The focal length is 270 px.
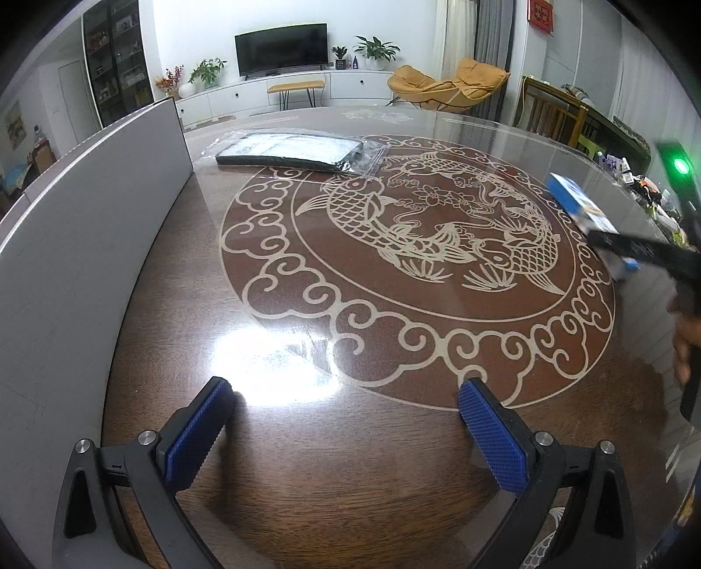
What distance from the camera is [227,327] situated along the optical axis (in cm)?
13.3

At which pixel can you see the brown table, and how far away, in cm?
(394,504), 8.4 cm

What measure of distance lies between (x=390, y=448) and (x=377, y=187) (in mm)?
192

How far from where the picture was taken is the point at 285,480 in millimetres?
90

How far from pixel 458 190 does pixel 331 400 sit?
20.9 cm

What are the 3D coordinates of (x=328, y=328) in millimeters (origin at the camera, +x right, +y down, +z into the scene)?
(-8, 12, 133)

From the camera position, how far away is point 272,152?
239 millimetres

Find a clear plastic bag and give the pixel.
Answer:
[298,151]

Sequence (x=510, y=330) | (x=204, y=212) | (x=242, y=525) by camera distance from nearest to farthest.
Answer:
(x=242, y=525)
(x=510, y=330)
(x=204, y=212)

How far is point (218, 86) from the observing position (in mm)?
1762

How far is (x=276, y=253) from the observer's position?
0.164m

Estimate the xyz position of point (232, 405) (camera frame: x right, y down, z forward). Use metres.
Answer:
(-0.049, 0.045, 0.107)

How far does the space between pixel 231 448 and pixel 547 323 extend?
18.4 cm

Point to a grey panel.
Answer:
(88, 210)

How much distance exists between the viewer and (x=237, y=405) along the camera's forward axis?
10.9 cm

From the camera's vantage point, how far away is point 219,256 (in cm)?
16.4

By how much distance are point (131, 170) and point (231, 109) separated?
9.027 ft

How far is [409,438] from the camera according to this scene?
0.101 meters

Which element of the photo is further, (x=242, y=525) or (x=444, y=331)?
(x=444, y=331)
